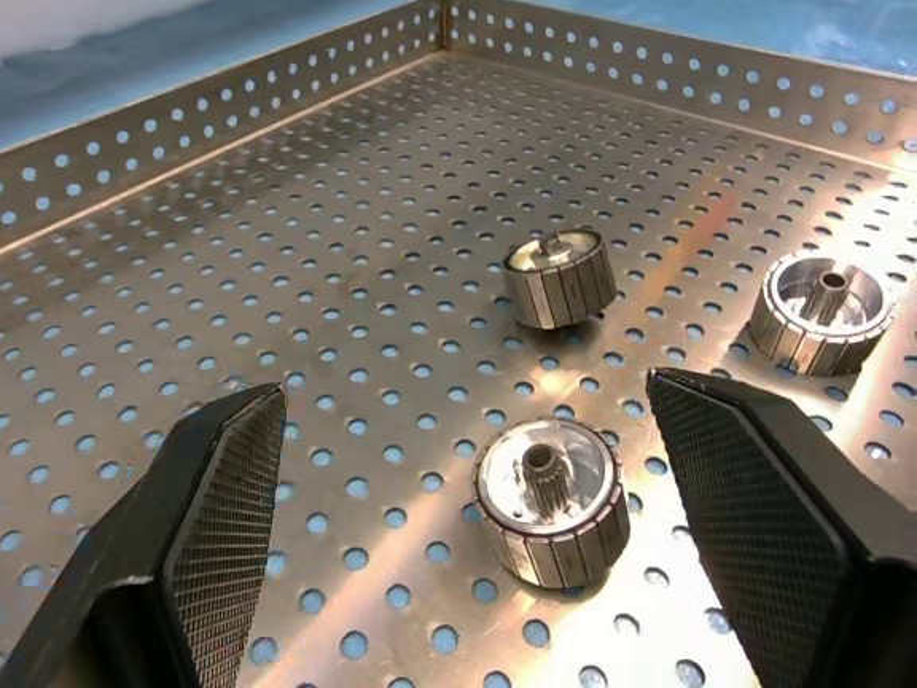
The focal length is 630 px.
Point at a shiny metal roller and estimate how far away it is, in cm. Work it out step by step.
Pixel: (823, 314)
Opposite edges: (802, 373), (842, 261)
Size in the image = sqrt((842 - 802)^2 + (373 - 261)^2) = 119 px
Physical size ≈ 4.0 cm
Distance = focal length * physical size / size in the image = 630 * 4.0 / 119 = 21.2 cm
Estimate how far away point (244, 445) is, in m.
0.086
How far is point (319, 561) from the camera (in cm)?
16.9
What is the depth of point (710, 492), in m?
0.086
